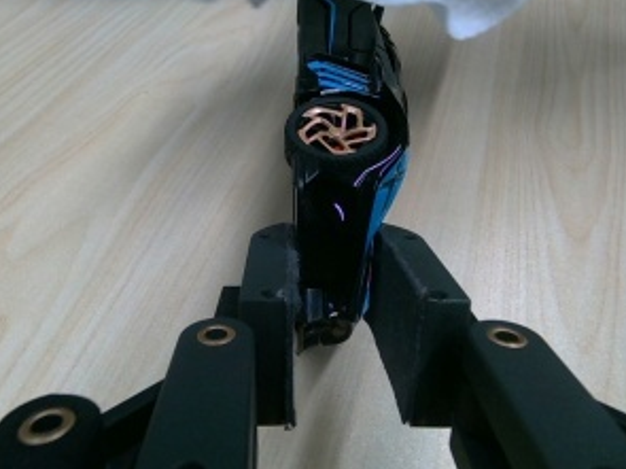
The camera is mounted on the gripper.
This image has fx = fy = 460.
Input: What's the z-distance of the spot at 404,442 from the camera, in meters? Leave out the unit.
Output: 0.123
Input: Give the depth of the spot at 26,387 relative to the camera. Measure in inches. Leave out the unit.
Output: 4.9
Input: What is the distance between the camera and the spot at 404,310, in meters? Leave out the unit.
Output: 0.081
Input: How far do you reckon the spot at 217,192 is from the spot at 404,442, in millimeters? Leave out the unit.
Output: 105
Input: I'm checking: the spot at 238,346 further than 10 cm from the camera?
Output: No
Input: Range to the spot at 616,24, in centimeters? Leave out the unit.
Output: 26.7
